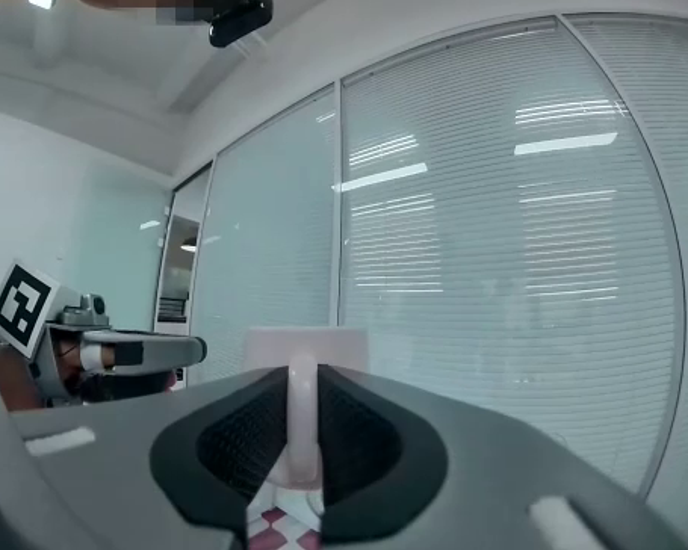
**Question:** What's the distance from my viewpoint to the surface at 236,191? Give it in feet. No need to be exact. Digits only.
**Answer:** 5

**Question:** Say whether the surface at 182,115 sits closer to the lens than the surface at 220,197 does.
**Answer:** No.

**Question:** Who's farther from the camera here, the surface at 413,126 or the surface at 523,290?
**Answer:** surface at 413,126

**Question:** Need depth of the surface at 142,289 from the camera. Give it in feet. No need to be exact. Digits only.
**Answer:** 6

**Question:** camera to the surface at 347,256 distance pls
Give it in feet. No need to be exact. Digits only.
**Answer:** 3

